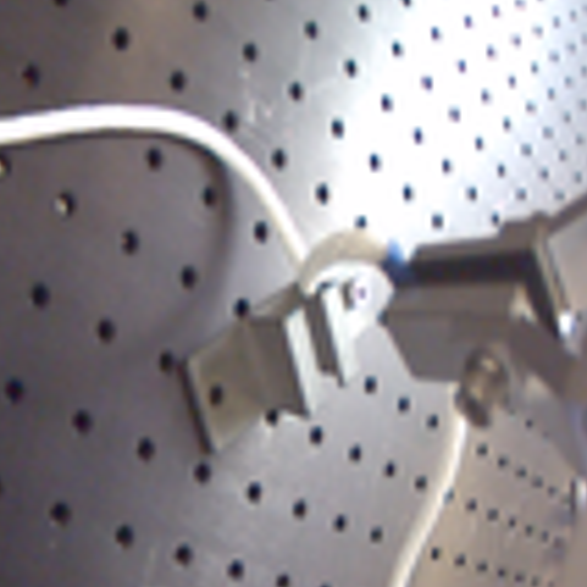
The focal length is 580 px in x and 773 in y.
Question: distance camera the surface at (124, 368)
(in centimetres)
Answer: 18.9 cm.

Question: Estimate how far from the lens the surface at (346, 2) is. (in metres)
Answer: 0.253 m.

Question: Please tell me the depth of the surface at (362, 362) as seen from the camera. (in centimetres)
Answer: 25.5 cm.

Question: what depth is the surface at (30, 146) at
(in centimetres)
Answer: 17.0 cm.

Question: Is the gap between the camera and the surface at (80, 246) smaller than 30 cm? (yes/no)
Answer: Yes.

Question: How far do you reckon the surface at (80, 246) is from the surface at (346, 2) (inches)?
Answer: 5.8 in.

